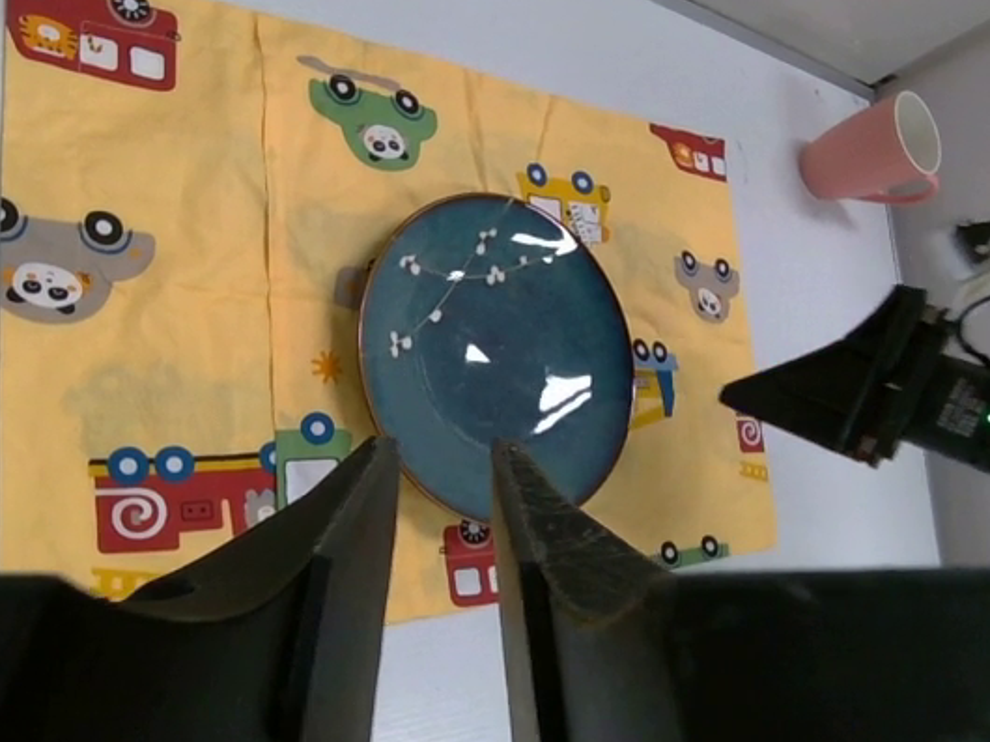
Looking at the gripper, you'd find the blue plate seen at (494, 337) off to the right in this shot.
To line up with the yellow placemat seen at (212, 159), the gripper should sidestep left.
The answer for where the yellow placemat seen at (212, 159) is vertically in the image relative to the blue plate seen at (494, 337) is up.
